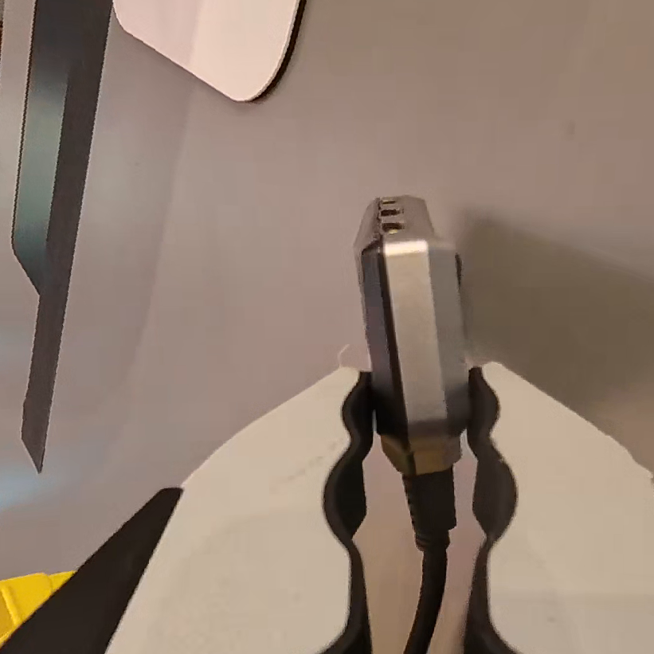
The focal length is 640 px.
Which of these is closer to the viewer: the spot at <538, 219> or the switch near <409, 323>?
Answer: switch near <409, 323>
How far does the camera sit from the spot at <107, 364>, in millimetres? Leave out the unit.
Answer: 415
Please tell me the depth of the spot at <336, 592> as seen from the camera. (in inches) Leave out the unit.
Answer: 2.9
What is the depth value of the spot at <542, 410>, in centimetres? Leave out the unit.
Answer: 10.4
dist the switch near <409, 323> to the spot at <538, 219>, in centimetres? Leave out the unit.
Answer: 8.3
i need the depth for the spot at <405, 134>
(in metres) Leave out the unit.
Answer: 0.218
